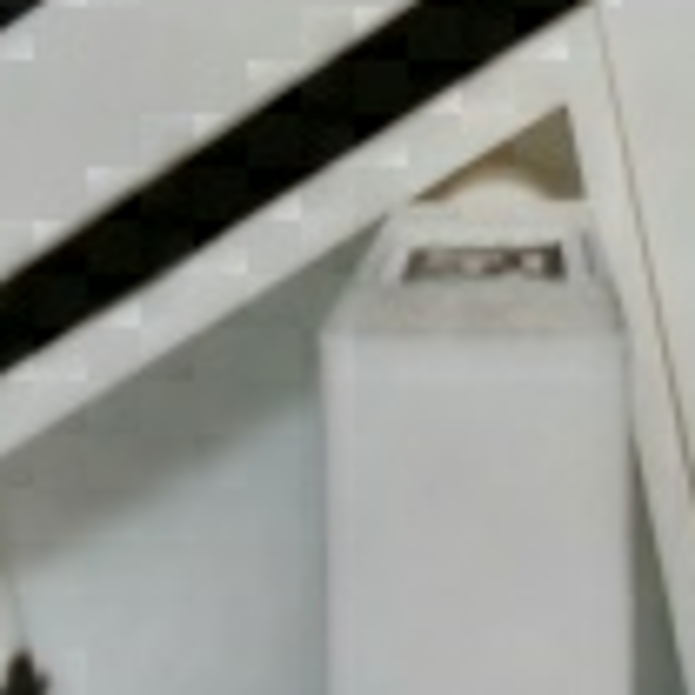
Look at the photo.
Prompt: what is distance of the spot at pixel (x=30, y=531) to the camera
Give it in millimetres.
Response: roughly 212 millimeters

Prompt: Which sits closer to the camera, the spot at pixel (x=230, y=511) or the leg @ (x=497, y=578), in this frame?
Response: the leg @ (x=497, y=578)

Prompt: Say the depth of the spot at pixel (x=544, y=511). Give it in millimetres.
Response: roughly 100 millimeters

